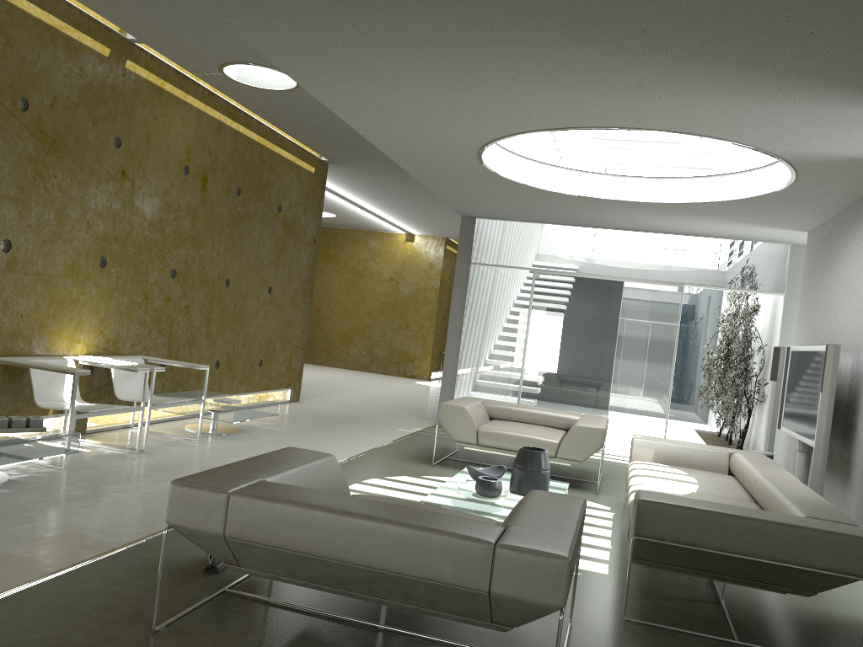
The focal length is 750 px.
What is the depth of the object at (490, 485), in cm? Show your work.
Edge pixels: (475, 486), (502, 486)
True size: about 17.6 cm
Size in pixels = 502 - 475 = 27 px
Distance from the camera = focal length * true size / size in pixels = 750 * 17.6 / 27 = 488.9 cm
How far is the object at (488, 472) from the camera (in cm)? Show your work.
Edge pixels: (467, 471), (505, 471)
True size: about 26.7 cm
Size in pixels = 505 - 467 = 38 px
Distance from the camera = focal length * true size / size in pixels = 750 * 26.7 / 38 = 527.0 cm
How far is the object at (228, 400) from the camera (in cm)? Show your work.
Edge pixels: (212, 400), (241, 400)
True size: about 27.1 cm
Size in pixels = 241 - 212 = 29 px
Distance from the camera = focal length * true size / size in pixels = 750 * 27.1 / 29 = 700.9 cm
